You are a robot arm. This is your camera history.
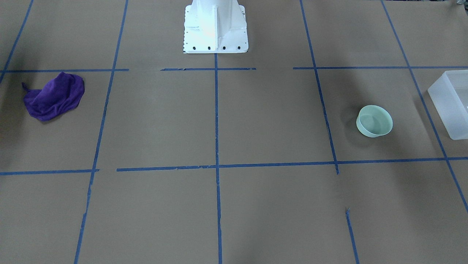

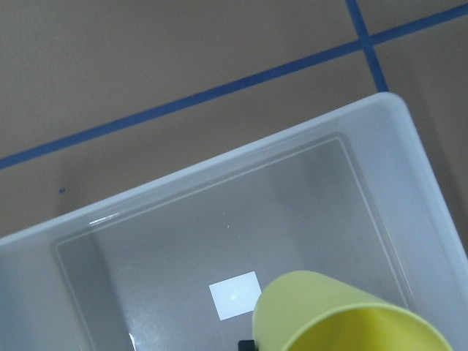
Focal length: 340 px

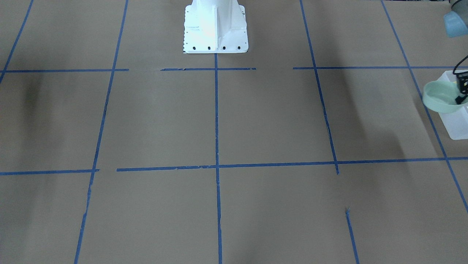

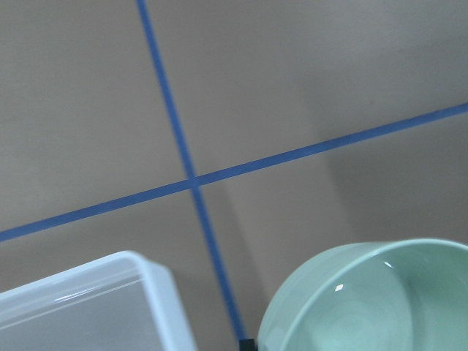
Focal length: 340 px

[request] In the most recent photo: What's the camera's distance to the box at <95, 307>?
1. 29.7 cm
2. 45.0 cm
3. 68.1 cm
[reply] 1. 29.7 cm
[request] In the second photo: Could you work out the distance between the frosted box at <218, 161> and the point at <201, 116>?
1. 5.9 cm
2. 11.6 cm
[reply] 2. 11.6 cm
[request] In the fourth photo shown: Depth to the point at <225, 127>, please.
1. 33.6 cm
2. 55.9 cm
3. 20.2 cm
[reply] 1. 33.6 cm
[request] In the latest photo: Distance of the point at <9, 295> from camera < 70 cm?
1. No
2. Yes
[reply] 2. Yes
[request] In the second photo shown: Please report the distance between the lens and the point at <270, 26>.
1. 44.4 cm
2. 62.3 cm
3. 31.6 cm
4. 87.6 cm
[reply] 3. 31.6 cm
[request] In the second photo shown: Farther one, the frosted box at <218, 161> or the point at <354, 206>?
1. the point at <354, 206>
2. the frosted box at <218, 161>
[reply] 1. the point at <354, 206>
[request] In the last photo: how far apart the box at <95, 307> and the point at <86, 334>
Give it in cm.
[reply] 2.3 cm
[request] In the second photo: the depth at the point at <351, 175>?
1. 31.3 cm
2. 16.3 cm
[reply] 1. 31.3 cm
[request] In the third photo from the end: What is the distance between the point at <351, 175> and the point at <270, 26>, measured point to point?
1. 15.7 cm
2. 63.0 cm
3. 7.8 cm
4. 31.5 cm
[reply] 1. 15.7 cm
